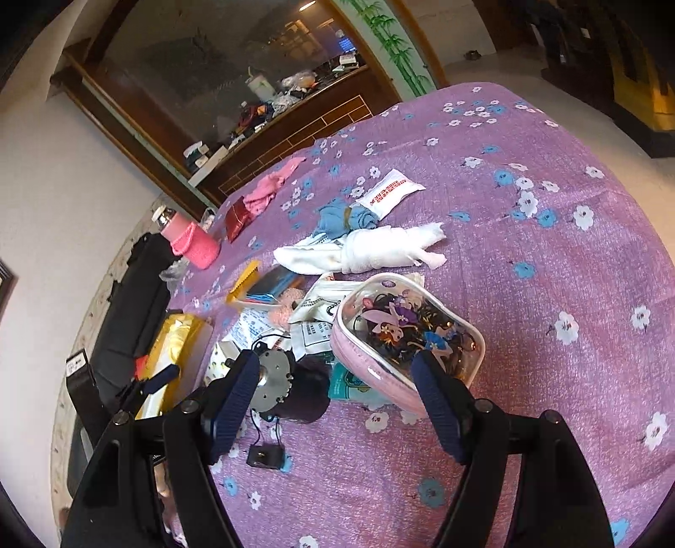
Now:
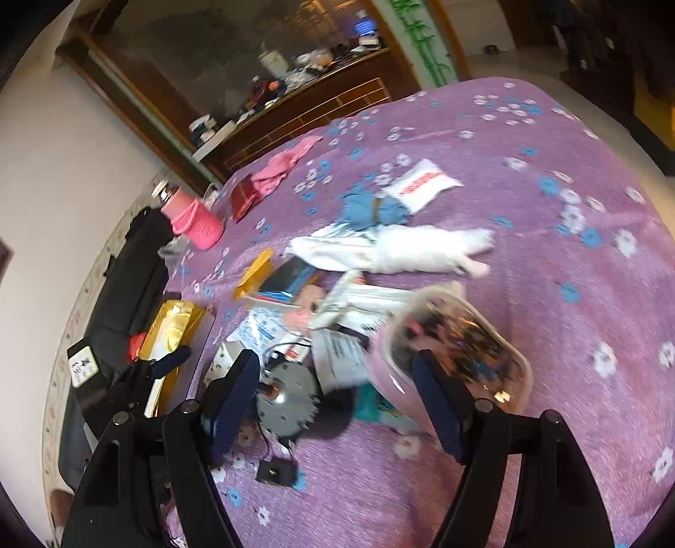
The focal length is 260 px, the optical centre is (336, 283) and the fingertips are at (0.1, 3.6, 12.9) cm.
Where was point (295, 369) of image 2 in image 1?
[275, 355]
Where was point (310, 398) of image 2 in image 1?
[286, 376]
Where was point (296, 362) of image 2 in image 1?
[276, 349]
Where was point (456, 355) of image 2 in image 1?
[405, 326]
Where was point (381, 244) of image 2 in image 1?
[347, 247]
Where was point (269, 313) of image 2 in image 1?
[257, 315]
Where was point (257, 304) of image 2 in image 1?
[246, 307]
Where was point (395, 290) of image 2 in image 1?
[357, 282]
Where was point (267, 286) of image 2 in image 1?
[253, 290]
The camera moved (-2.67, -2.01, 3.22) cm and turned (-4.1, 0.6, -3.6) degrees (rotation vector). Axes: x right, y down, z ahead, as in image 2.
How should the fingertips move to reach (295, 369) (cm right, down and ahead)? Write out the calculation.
In image 1: (275, 355)
Lens distortion: small
Without the rotation = (275, 355) rotated by (4.1, -0.6, 3.6) degrees = (269, 332)
Shift in y = 332 - 369 = -37 px
Pixels from centre = 332 - 283 = 49 px
Depth = (focal length · move down - pixels from centre · move ahead) / shift = (260 · (-2.01) - 49 · 3.22) / (-37) = (-522.6 - 157.78) / (-37) = -680.38 / (-37) = 18.4 cm
Right of the camera ≈ -3.0 cm
Down from the camera ≈ 6.4 cm
Offset = (right, down, depth) - fingertips = (-3.0, 6.4, 18.4) - (0.1, 3.6, 12.9) = (-3.1, 2.8, 5.5) cm
Between the fingers? no
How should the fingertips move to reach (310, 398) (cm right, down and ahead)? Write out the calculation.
In image 1: (286, 376)
Lens distortion: small
Without the rotation = (286, 376) rotated by (4.1, -0.6, 3.6) degrees = (279, 352)
Shift in y = 352 - 398 = -46 px
Pixels from centre = 352 - 283 = 69 px
Depth = (focal length · move down - pixels from centre · move ahead) / shift = (260 · (-2.01) - 69 · 3.22) / (-46) = (-522.6 - 222.18) / (-46) = -744.78 / (-46) = 16.2 cm
Right of the camera ≈ -1.7 cm
Down from the camera ≈ 7.7 cm
Offset = (right, down, depth) - fingertips = (-1.7, 7.7, 16.2) - (0.1, 3.6, 12.9) = (-1.8, 4.1, 3.3) cm
Between the fingers? no
